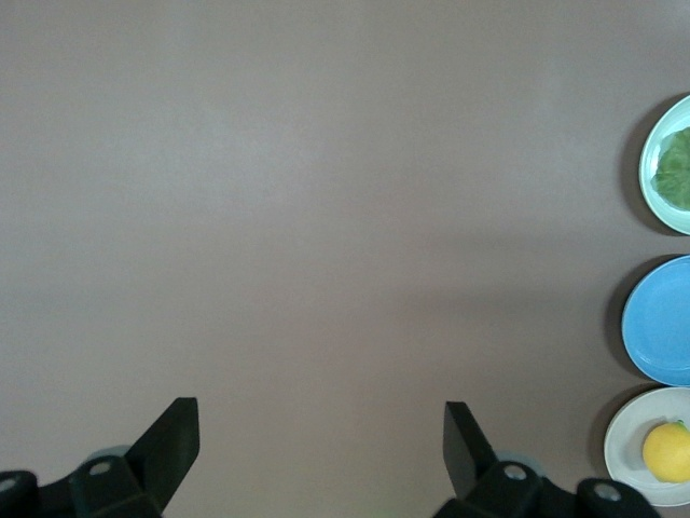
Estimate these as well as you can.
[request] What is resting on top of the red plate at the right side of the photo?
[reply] The plate is blue, and it is empty.
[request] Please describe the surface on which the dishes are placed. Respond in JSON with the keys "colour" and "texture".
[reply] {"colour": "greyish beige", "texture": "smooth"}
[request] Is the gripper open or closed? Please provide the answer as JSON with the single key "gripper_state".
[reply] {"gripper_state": "open"}
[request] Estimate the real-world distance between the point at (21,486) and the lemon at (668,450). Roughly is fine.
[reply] 31 in
